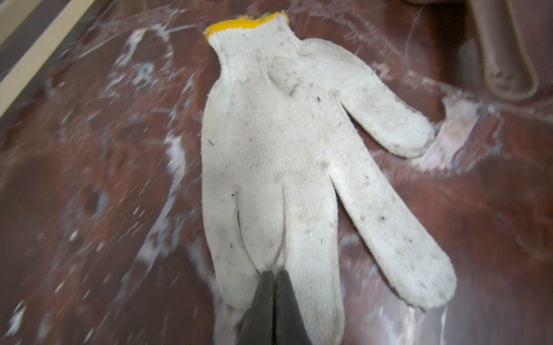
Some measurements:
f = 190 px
[INFO] which nearer the spot at pixel [263, 88] or the loose glove at [278, 167]: the loose glove at [278, 167]
[INFO] the spot at pixel [323, 192] depth estimate: 11 centimeters
[INFO] the spot at pixel [138, 139] to the spot at pixel [192, 296] depth separation: 5 centimeters
[INFO] camera-to-spot at pixel [300, 261] distance: 10 centimeters
[INFO] depth of the spot at pixel [390, 289]: 10 centimeters
